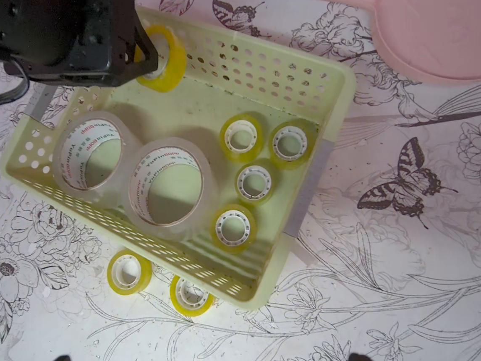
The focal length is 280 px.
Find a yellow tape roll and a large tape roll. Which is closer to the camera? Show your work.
Yellow tape roll: pixel (130, 268), depth ≈ 33.2 cm
Large tape roll: pixel (97, 146), depth ≈ 36.7 cm
Compare the depths: 33.2 < 36.7
Closer: yellow tape roll
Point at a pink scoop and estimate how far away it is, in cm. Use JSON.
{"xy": [435, 8], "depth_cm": 31.4}
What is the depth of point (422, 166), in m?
0.29
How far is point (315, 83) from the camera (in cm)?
26.9
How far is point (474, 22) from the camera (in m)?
0.30
